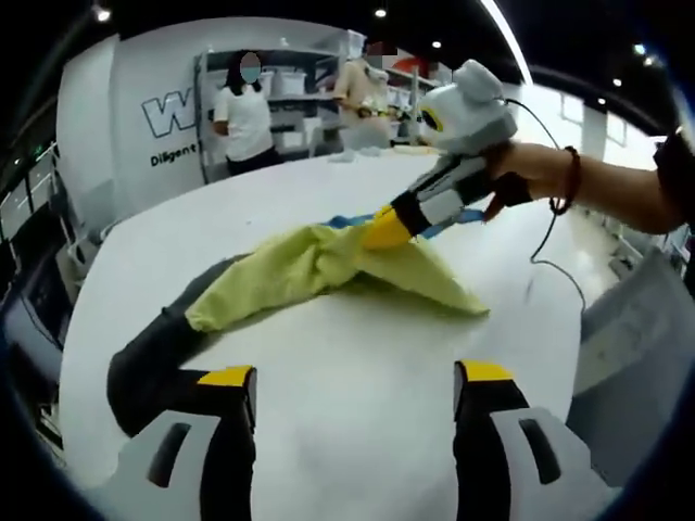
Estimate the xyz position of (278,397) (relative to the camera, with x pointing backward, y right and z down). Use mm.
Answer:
(-162, -62, 115)

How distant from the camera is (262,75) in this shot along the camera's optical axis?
1.47 metres

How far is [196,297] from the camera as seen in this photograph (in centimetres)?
25.1

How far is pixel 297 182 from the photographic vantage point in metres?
0.70

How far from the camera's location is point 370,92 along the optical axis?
3.995ft

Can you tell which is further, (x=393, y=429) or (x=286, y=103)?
(x=286, y=103)

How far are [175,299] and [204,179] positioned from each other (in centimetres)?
244.3

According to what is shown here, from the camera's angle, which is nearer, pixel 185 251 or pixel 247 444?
pixel 247 444

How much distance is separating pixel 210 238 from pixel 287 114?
2.72m

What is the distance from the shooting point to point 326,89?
2175mm

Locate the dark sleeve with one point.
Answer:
(152,353)

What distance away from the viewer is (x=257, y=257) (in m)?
0.24

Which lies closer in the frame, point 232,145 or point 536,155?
point 536,155

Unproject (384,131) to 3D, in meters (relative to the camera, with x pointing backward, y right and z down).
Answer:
(-1.437, 0.228, -0.903)

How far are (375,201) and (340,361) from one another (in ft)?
1.37

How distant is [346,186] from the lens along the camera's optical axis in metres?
0.64

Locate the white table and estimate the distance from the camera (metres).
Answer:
(358,358), 0.197 metres

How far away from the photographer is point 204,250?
359 mm

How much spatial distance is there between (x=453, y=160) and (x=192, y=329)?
32.0 cm
